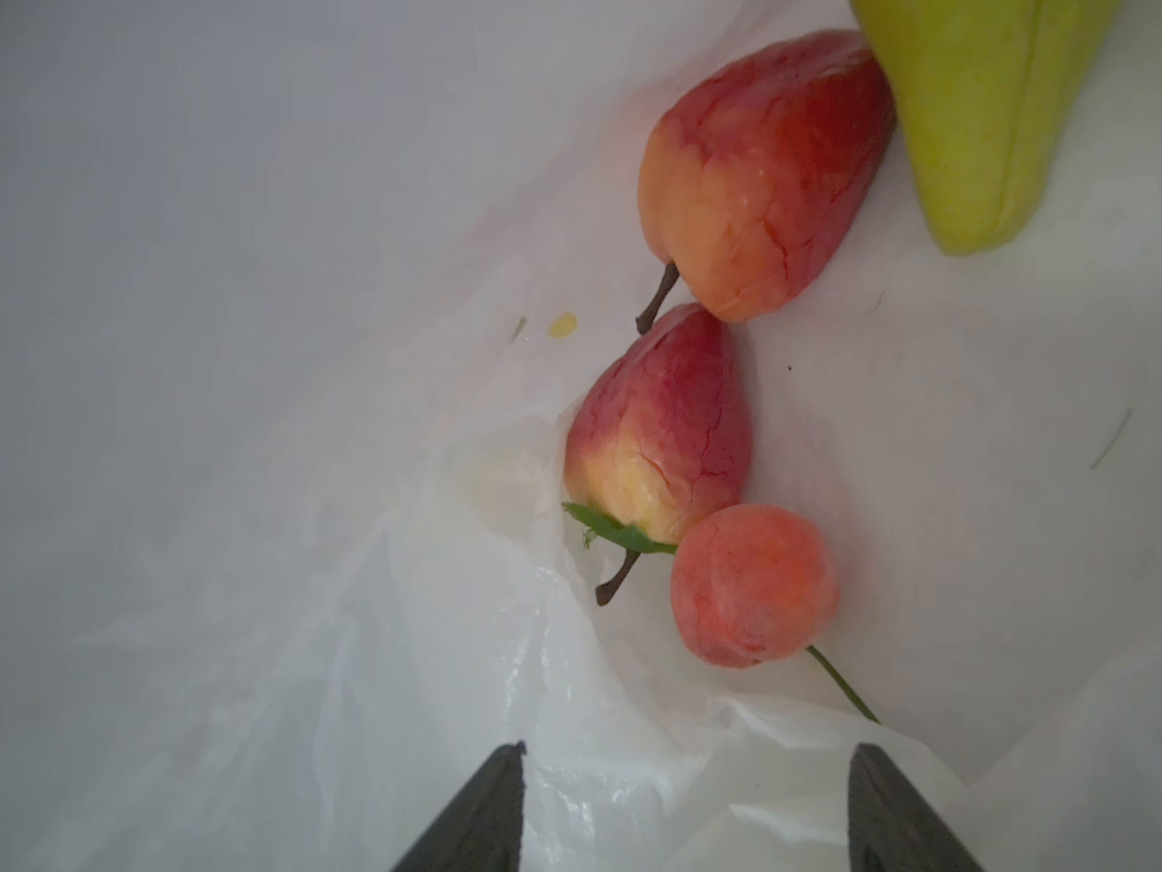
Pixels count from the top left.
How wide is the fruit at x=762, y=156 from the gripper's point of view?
About 61 millimeters.
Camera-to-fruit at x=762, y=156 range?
About 119 millimeters.
